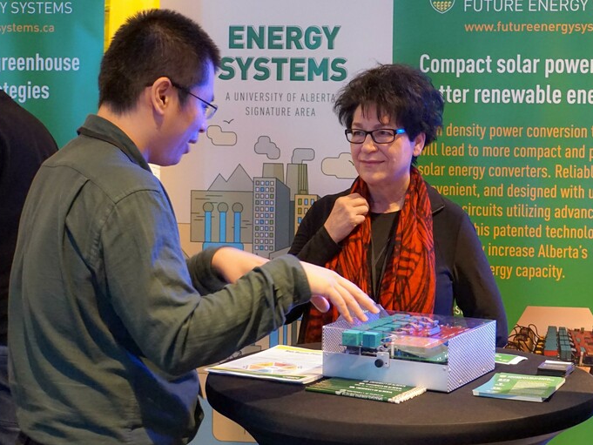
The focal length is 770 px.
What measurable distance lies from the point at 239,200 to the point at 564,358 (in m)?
1.47

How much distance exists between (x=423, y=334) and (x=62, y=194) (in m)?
0.88

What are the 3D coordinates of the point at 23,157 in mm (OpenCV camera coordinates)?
(-751, -179, 2101)

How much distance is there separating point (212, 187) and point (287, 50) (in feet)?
2.17

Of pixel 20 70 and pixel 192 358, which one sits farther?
pixel 20 70

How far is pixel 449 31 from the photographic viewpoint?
3165 mm

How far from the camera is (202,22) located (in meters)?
3.29

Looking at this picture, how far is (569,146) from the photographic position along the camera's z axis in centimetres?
309

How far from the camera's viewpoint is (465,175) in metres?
3.17

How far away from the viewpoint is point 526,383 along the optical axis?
1.76m

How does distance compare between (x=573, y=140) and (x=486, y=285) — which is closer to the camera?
(x=486, y=285)

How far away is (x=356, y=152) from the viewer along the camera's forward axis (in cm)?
264

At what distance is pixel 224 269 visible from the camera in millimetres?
1675

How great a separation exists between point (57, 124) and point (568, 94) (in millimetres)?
2195

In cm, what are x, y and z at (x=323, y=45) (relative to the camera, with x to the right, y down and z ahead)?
(11, -74, 323)

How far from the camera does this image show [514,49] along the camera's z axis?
123 inches

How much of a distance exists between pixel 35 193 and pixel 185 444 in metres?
0.60

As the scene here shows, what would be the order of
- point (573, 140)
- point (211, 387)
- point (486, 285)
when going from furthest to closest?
point (573, 140)
point (486, 285)
point (211, 387)

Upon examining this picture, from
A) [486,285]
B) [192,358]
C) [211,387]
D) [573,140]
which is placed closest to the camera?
[192,358]

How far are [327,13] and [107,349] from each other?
218 centimetres

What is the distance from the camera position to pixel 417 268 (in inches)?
100

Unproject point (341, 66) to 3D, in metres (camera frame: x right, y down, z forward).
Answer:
(0.19, -0.65, 3.22)
